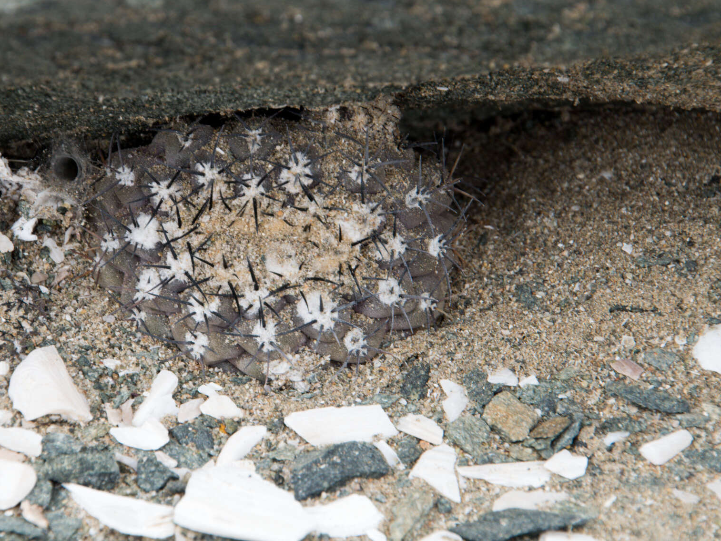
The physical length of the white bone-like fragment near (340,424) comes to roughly 2 centimetres.
